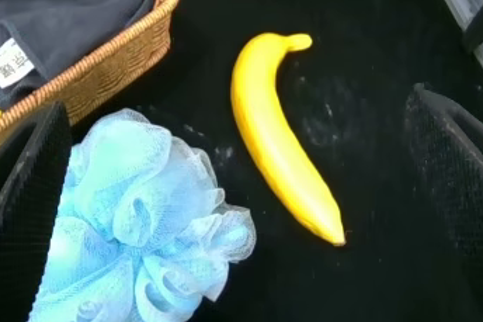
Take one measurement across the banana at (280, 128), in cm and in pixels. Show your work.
Actual span ≈ 15.4 cm
Endpoints: (265, 34), (296, 218)
Span in the image = √((296 - 265)² + (218 - 34)²) = 187 px
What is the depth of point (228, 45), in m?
0.407
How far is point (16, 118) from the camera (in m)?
0.278
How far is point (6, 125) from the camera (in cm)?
27.6
